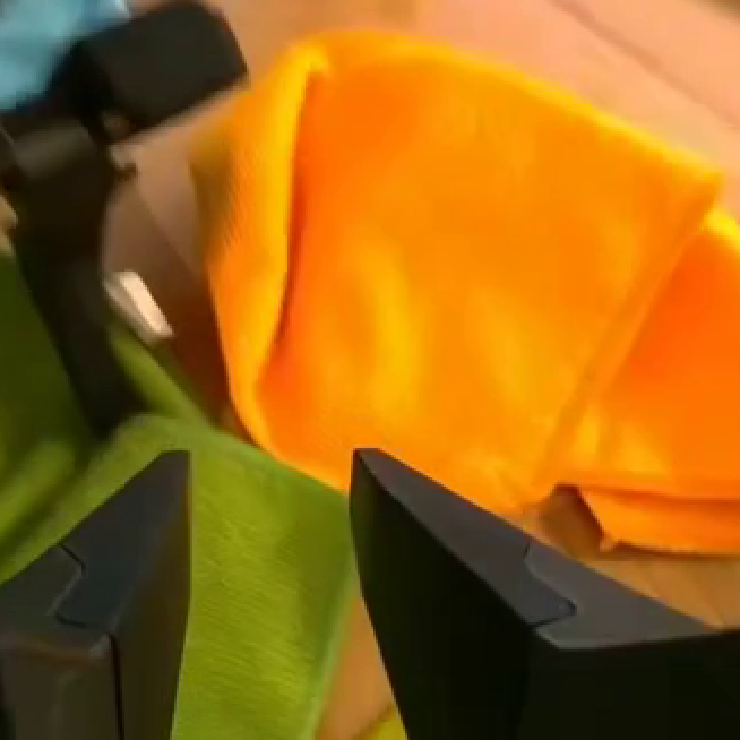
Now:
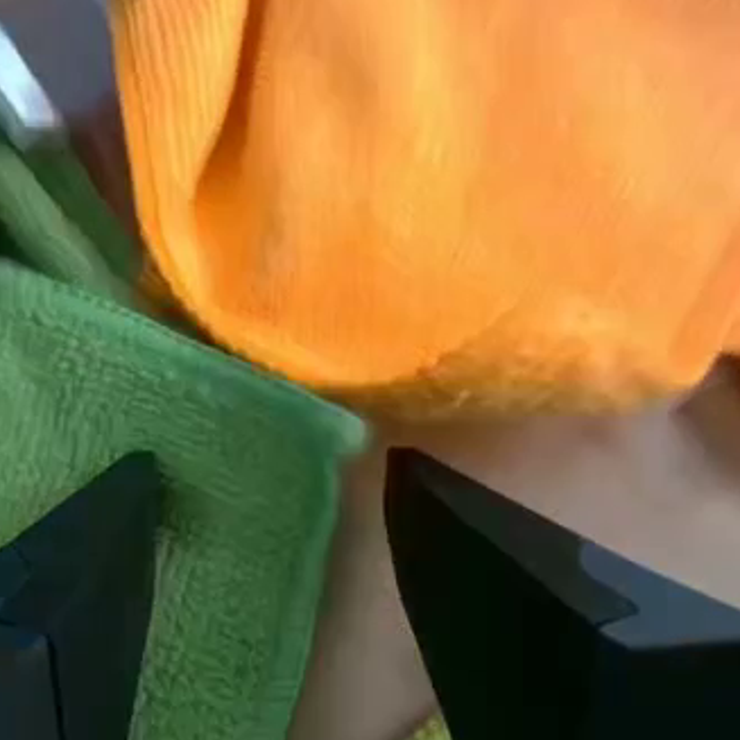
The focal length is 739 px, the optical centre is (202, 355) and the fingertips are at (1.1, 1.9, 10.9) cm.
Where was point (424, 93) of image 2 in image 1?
[394, 334]
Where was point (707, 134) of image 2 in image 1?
[546, 361]
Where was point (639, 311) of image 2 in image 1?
[515, 458]
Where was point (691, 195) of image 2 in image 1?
[541, 395]
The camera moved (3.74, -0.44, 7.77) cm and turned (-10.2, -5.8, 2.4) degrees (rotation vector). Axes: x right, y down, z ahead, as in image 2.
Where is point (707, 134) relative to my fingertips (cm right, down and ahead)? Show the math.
In image 1: (546, 361)
Lens distortion: small
With the camera's turn undone = (546, 361) rotated by (10.2, 5.8, -2.4) degrees = (646, 207)
Shift in y = 207 - 134 = 73 px
Pixels from centre = 207 - 355 = -148 px
Depth = (focal length × move down - pixels from centre × move ahead) / shift = (739 × (-0.44) - (-148) × 7.77) / 73 = (-325.16 - (-1149.96)) / 73 = 824.8 / 73 = 11.3 cm
Right of the camera = (x - centre x) × depth / focal length = (707 - 202) × 11.3 / 739 = 7.7 cm
Down from the camera = (y - centre y) × depth / focal length = (134 - 355) × 11.3 / 739 = -3.4 cm
From the fingertips = (right, down, depth) - fingertips = (7.7, -3.4, 11.3) - (1.1, 1.9, 10.9) = (6.6, -5.3, 0.4) cm
If I closed now, would that point be between the fingertips? no
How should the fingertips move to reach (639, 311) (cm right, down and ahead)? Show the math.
In image 1: (515, 458)
Lens distortion: small
With the camera's turn undone = (515, 458) rotated by (10.2, 5.8, -2.4) degrees = (606, 312)
Shift in x = 606 - 639 = -33 px
Pixels from centre = 606 - 202 = 404 px
Depth = (focal length × move right - pixels from centre × move ahead) / shift = (739 × 3.74 - 404 × 7.77) / (-33) = (2763.86 - 3139.08) / (-33) = -375.22 / (-33) = 11.4 cm
Right of the camera = (x - centre x) × depth / focal length = (639 - 202) × 11.4 / 739 = 6.7 cm
Down from the camera = (y - centre y) × depth / focal length = (311 - 355) × 11.4 / 739 = -0.7 cm
From the fingertips = (right, down, depth) - fingertips = (6.7, -0.7, 11.4) - (1.1, 1.9, 10.9) = (5.6, -2.6, 0.5) cm
If I closed now, would that point be between the fingertips? no
